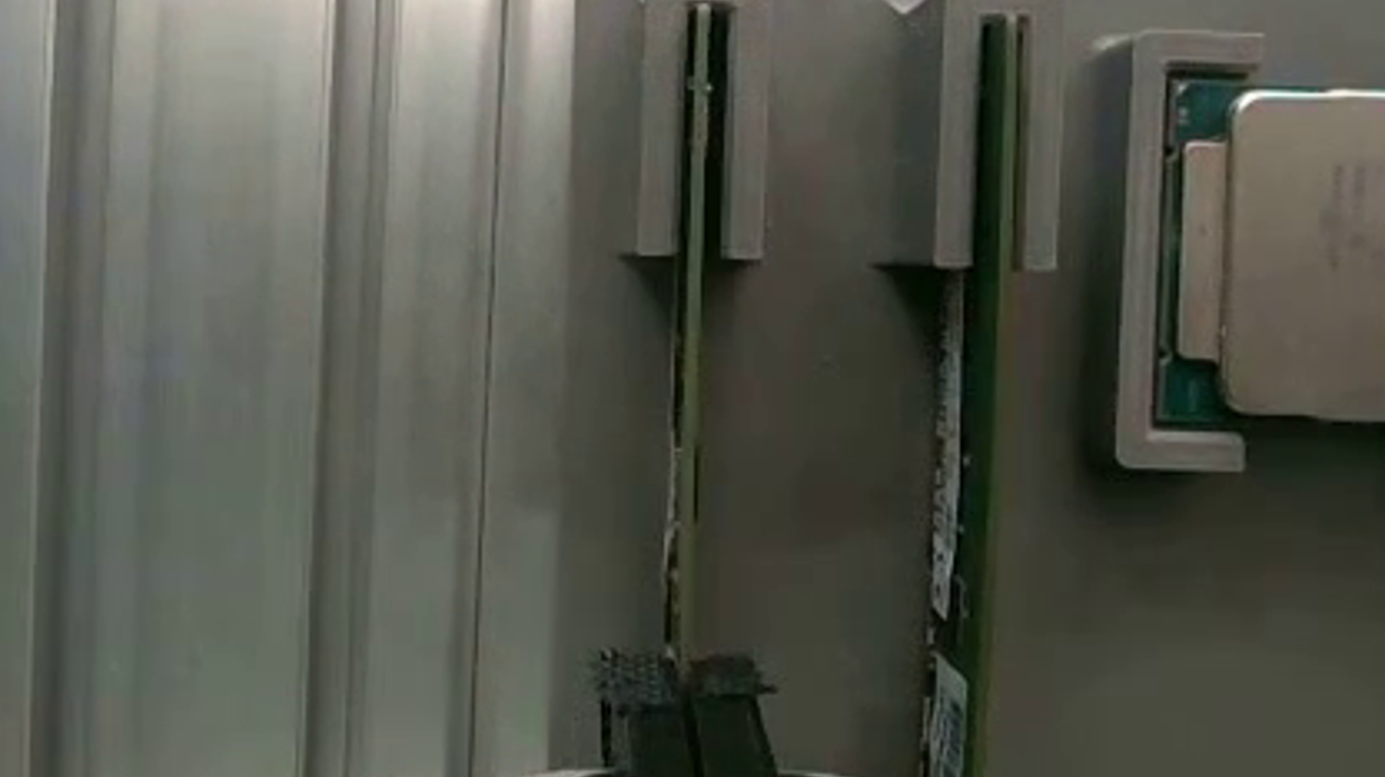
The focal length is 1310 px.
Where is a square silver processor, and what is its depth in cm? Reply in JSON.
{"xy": [1370, 204], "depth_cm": 17.1}
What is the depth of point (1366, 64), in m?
0.185
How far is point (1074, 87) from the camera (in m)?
0.182
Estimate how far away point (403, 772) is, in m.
0.189
